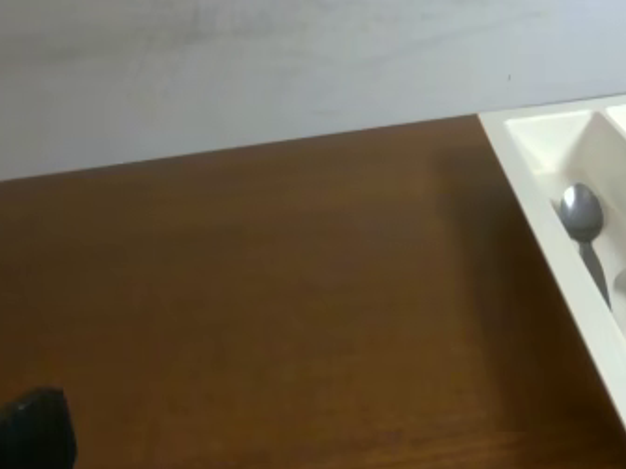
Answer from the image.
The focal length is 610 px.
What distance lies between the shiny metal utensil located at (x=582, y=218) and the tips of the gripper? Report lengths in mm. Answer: 361 mm
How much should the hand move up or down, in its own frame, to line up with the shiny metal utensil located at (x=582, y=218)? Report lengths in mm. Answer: down 124 mm
